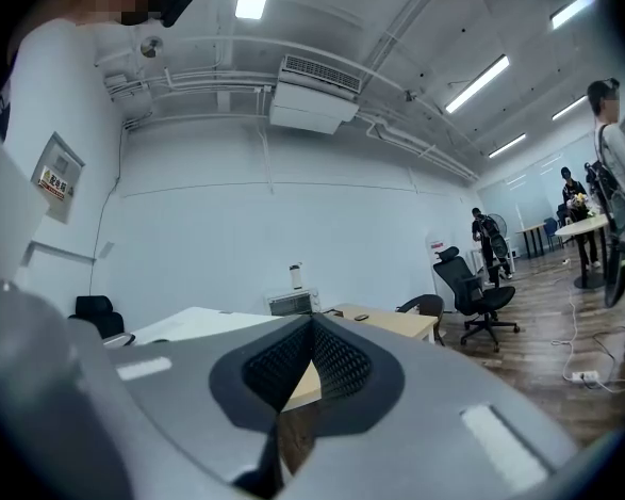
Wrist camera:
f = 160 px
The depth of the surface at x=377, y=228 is 80.0 inches.
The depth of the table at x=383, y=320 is 38.1 inches.
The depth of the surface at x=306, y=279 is 62.4 inches.
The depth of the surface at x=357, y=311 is 51.2 inches.
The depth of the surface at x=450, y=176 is 135.6 inches.
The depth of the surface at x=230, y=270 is 53.9 inches.
